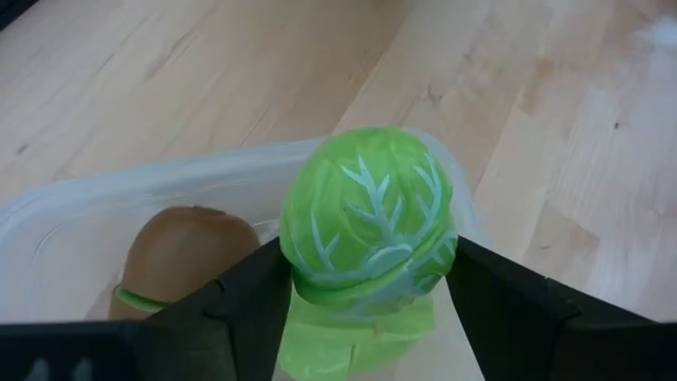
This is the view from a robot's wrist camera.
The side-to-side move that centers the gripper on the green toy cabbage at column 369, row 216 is 0.3 centimetres left.
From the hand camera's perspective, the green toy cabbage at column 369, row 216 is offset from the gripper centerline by 2.3 centimetres up.
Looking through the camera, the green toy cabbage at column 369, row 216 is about 8.0 centimetres away.
